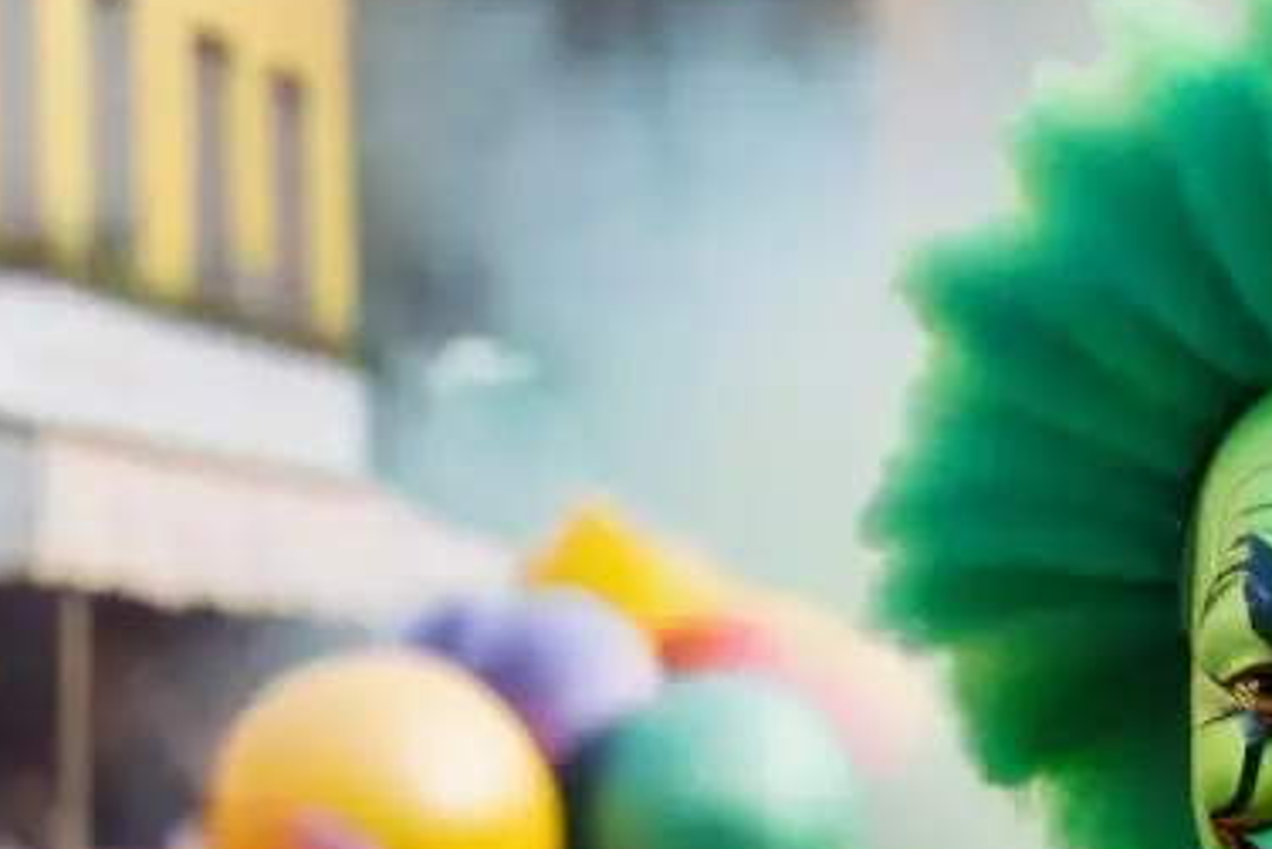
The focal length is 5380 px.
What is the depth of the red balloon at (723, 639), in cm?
1126.6
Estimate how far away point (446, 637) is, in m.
10.375
